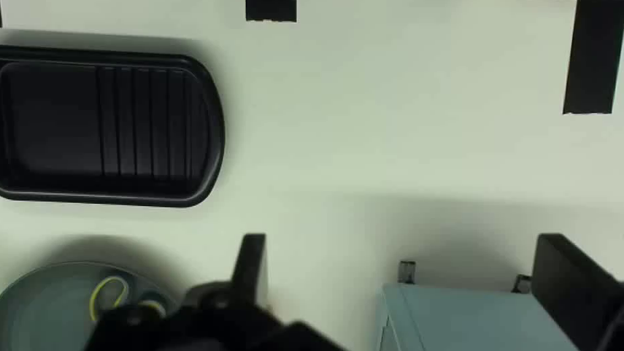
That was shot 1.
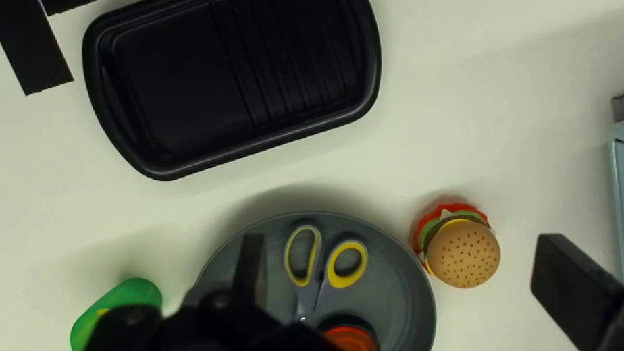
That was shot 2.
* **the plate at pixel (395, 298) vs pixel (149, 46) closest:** Pixel (149, 46).
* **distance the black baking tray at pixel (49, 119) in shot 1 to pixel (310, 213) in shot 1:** 0.289 metres.
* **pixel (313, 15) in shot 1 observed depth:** 0.487 metres.
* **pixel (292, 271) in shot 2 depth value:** 0.500 metres.
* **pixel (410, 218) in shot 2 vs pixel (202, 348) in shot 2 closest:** Pixel (202, 348) in shot 2.
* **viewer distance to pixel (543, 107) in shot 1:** 0.510 metres.
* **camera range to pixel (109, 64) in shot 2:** 0.441 metres.
